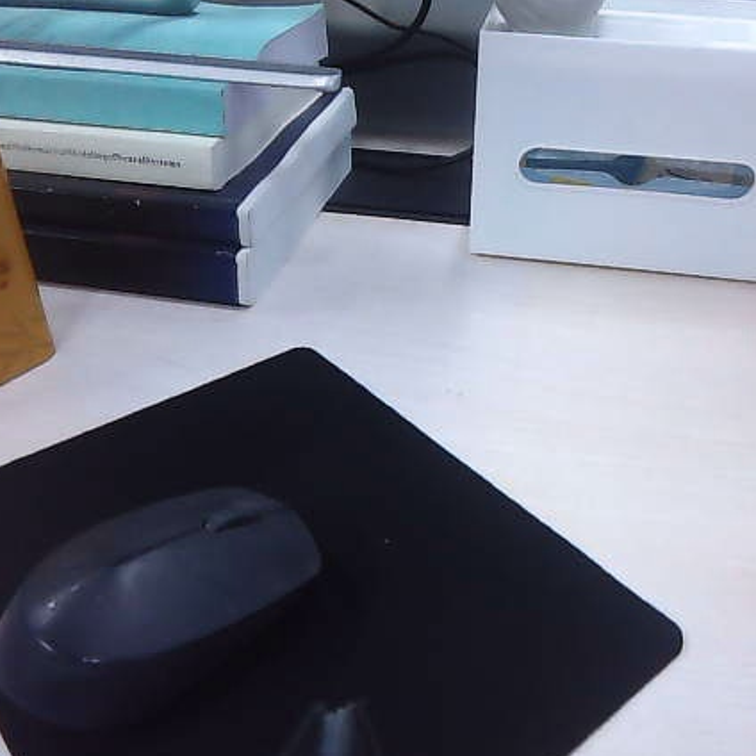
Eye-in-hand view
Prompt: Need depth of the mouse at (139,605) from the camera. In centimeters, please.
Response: 22.6 cm

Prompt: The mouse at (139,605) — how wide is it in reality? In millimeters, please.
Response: 57 mm

